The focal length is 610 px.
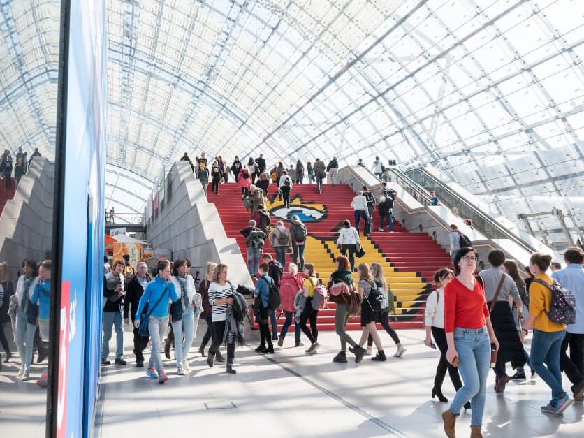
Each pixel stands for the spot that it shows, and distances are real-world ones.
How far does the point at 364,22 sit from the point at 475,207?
14.1 metres

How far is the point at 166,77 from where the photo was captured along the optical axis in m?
46.0

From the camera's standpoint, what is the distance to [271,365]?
9160 millimetres

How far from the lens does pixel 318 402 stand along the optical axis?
6.62 m

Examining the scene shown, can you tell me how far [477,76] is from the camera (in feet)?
93.7

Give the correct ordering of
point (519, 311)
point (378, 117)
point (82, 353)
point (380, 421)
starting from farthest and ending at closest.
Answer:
point (378, 117) > point (519, 311) > point (380, 421) > point (82, 353)

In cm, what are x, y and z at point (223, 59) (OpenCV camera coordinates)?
(-461, -1070, 4057)

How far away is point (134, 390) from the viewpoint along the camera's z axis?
7240 mm

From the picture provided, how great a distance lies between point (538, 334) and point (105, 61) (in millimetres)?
5637

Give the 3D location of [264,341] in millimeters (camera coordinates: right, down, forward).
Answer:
(-470, 2068, 10302)

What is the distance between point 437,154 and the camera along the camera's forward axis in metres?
33.7

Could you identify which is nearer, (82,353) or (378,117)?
(82,353)

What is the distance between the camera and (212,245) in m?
15.0

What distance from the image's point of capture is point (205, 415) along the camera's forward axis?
6.07m

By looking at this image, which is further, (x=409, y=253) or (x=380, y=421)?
(x=409, y=253)

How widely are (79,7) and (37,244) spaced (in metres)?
1.03

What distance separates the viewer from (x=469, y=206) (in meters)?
20.5

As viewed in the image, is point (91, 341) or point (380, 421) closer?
point (91, 341)

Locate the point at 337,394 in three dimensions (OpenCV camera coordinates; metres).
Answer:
(0.52, 2.02, 7.06)

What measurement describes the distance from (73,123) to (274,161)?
47.6 m

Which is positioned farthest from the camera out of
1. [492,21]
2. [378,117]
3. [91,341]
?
[378,117]

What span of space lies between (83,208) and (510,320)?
18.4 ft

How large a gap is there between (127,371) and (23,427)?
8055mm
